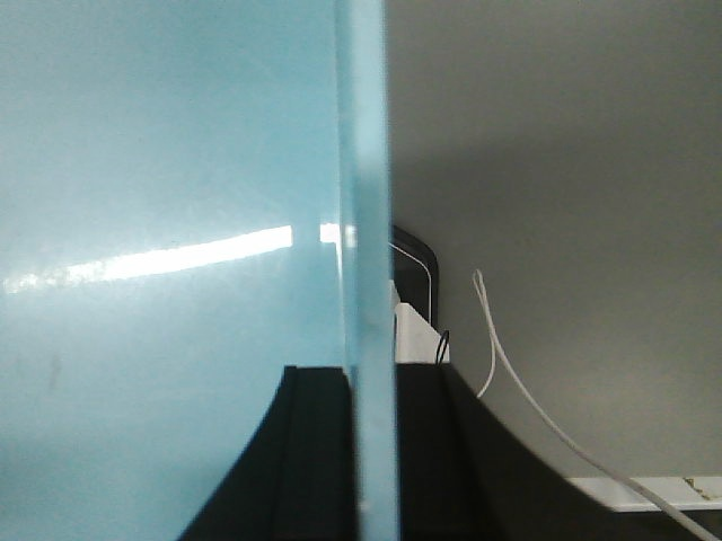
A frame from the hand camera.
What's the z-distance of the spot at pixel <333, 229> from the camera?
0.184 m
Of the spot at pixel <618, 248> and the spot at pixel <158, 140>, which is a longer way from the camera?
the spot at pixel <618, 248>
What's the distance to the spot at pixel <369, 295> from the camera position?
0.099 m
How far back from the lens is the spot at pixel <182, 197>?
0.170 m
